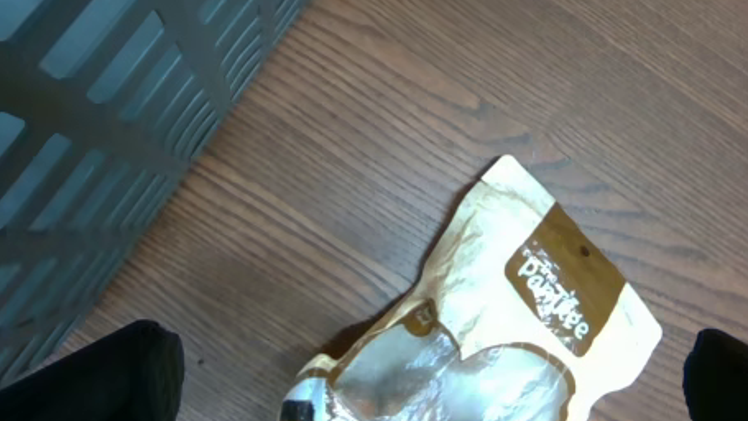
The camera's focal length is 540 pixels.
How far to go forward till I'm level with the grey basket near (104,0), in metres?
0.042
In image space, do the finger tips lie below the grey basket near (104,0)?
yes
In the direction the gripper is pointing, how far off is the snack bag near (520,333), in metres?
0.153
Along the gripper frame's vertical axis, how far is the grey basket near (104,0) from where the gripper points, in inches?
up by 2.1
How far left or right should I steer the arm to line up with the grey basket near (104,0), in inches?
left by 2.6
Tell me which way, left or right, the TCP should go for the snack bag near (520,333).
right
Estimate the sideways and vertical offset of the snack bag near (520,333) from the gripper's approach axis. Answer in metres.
right by 0.051; down by 0.141
